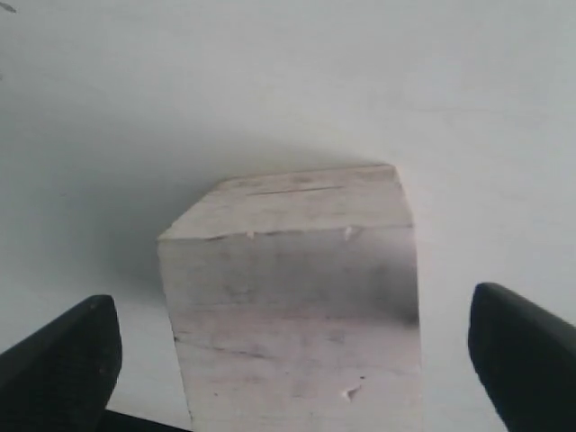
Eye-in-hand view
Tell me the distance from the viewpoint to the surface at x=121, y=105. In mm, please. No need to be exact. Answer: 214 mm
How far into the scene is the surface at x=16, y=104, counting from the camera (mm)? No need to be exact. Answer: 222 mm
Is the surface at x=315, y=304 nearer the camera than the surface at x=141, y=192 is? True or false? Answer: true
Of the surface at x=229, y=358 and the surface at x=465, y=51, which one is farther from the camera? Answer: the surface at x=465, y=51
Guess how far the surface at x=533, y=157 is from the lens. In mm, please. No need to be exact. Answer: 192 mm
What's the length of the vector from the surface at x=141, y=192 to the surface at x=16, y=104 (mm)? No need to be exact. Answer: 74 mm
